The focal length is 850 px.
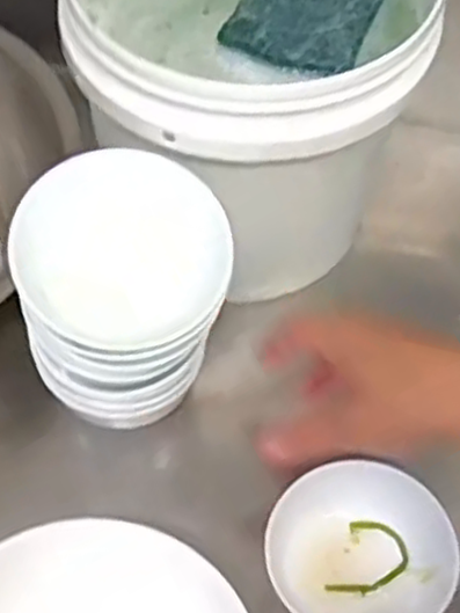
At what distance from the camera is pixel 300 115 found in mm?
457

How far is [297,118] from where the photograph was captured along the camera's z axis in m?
0.458

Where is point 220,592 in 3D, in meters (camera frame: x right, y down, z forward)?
(-0.005, 0.155, 0.449)

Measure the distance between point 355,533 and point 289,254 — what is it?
0.192 metres

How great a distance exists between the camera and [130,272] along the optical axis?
453 mm

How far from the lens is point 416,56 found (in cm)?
49.0

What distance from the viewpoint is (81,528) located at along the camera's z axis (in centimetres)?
45.6

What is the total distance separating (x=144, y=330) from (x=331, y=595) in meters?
0.198

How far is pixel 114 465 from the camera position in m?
0.610

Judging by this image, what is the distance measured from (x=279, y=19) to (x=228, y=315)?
7.97 inches

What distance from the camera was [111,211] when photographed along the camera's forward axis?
447 mm

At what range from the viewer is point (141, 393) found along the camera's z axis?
0.493 metres

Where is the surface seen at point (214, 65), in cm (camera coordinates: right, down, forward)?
(-0.9, -13.8, 51.3)

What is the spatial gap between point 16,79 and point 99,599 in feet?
1.186

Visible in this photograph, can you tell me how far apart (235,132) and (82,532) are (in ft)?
0.753

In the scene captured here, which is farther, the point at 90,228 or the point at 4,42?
the point at 4,42

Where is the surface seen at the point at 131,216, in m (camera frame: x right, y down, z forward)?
(-0.051, -0.046, 0.447)

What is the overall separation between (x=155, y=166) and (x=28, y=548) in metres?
0.215

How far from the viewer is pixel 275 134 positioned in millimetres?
460

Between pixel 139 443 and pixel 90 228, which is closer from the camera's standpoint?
pixel 90 228
